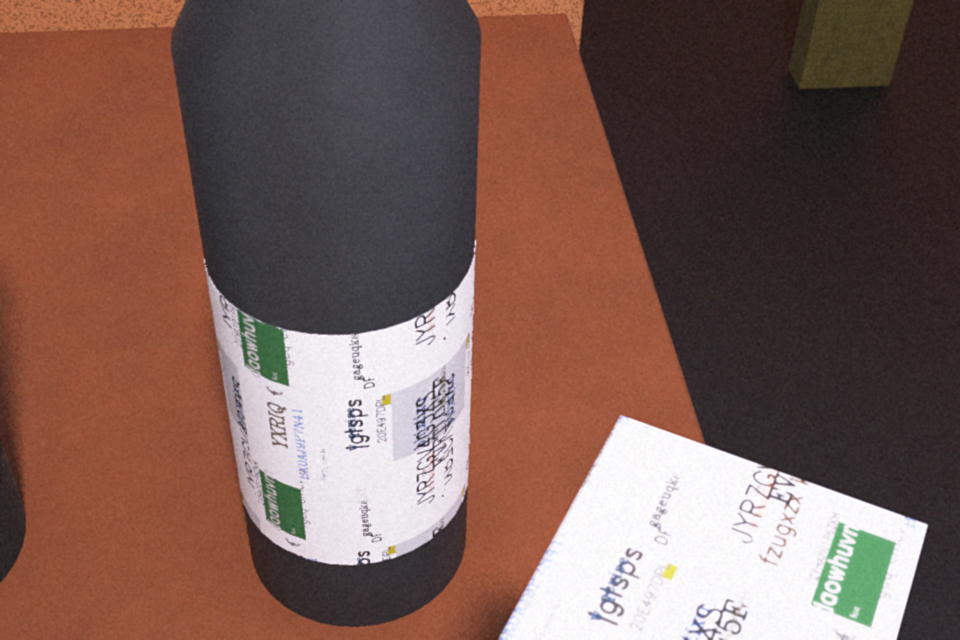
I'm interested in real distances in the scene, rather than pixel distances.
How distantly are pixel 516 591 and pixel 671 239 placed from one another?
119.7cm

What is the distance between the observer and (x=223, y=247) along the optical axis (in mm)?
376

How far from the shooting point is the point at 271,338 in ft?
1.277

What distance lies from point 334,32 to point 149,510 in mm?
272

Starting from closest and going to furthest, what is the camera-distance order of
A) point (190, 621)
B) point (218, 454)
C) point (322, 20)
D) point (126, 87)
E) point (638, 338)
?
point (322, 20)
point (190, 621)
point (218, 454)
point (638, 338)
point (126, 87)

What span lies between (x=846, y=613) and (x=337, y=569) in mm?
261

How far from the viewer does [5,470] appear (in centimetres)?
49.3

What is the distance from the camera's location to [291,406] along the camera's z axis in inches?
16.05

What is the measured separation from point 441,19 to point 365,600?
0.233 metres

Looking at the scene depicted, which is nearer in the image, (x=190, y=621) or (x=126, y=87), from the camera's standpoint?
(x=190, y=621)

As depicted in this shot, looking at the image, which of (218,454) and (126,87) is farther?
(126,87)

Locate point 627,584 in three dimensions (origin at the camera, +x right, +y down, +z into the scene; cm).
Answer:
(2.8, 4.9, 23.8)

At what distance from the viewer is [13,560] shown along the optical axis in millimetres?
505

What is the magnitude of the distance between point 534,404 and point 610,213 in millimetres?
148

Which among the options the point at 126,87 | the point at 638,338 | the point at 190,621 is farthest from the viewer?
the point at 126,87

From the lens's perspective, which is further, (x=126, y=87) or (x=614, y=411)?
(x=126, y=87)

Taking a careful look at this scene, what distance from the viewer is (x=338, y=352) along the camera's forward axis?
0.388 meters

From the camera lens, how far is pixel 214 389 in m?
0.579

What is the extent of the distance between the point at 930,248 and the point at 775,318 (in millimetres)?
267

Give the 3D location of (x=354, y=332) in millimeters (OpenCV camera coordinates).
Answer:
(-38, 4, 383)

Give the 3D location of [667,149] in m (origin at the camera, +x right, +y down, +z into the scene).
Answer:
(0.266, -0.242, 1.805)

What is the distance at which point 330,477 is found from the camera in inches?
16.86

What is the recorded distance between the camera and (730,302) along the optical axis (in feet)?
5.151
